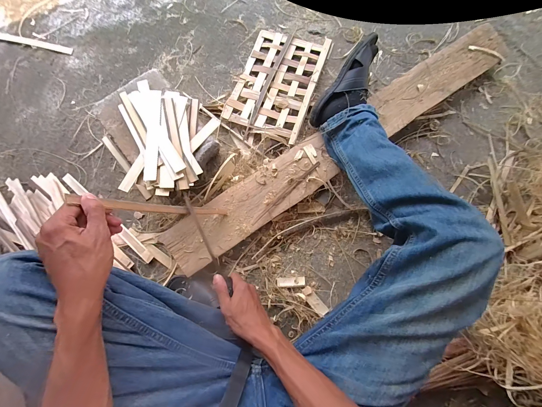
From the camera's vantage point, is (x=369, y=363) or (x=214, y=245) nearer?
(x=369, y=363)

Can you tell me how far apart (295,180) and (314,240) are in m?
0.166

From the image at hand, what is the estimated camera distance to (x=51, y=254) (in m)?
0.272

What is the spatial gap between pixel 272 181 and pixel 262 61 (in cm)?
39.6

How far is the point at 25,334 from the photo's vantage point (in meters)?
0.271

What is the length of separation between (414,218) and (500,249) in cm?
10.8

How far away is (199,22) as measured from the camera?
0.795 m

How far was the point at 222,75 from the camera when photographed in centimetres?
75.7

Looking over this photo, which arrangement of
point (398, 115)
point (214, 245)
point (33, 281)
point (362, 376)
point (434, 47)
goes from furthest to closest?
1. point (434, 47)
2. point (398, 115)
3. point (214, 245)
4. point (362, 376)
5. point (33, 281)

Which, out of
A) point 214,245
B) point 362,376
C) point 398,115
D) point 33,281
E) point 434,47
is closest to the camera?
point 33,281

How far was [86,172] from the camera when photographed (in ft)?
2.238

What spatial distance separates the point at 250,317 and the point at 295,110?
549mm

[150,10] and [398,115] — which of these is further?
[150,10]

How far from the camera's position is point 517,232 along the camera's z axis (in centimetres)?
62.7

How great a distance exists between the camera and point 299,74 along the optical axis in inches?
29.01

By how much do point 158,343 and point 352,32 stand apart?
0.950 m

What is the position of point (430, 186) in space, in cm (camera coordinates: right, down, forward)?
(27.1, -2.9, 41.7)

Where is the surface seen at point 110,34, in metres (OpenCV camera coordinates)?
(-0.507, -0.532, 0.775)

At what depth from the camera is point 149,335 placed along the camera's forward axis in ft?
1.109

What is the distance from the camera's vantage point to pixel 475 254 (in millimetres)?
337

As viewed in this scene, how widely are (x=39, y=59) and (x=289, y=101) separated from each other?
0.780 meters

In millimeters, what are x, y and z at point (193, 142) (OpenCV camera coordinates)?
(-186, -146, 591)

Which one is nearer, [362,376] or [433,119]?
[362,376]
